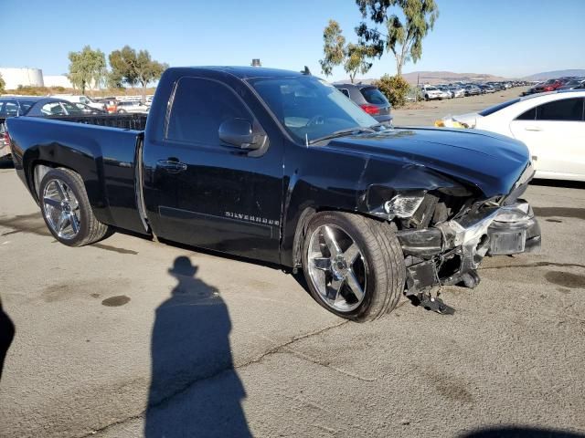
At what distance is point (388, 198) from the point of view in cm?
318

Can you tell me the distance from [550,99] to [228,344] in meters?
7.06

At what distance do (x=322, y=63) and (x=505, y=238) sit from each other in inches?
1958

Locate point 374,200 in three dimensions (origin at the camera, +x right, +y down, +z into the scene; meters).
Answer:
(0.54, -0.12, 3.22)

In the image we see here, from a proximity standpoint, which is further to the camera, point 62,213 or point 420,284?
point 62,213

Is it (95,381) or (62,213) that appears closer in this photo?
(95,381)

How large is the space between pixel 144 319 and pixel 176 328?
0.33m

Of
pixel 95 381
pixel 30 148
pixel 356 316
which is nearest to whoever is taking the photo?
pixel 95 381

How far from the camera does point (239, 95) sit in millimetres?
3965

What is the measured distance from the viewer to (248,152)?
3.82 m

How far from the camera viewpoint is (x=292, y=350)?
3225 mm

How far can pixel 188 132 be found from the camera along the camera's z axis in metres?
4.22

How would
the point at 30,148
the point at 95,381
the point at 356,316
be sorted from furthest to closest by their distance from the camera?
1. the point at 30,148
2. the point at 356,316
3. the point at 95,381

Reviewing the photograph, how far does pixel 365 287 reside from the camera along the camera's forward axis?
345 cm

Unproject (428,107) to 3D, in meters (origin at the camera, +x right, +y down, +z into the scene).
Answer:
(10.90, -8.99, 38.94)

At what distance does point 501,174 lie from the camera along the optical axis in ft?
10.8

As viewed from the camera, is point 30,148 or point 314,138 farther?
point 30,148

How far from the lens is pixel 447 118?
8.70 m

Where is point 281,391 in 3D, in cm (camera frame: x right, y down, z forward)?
(-6, 99, 279)

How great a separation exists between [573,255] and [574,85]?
3550cm

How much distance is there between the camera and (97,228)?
17.7 ft

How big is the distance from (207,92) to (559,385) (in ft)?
11.0

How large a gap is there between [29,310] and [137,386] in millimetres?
1676
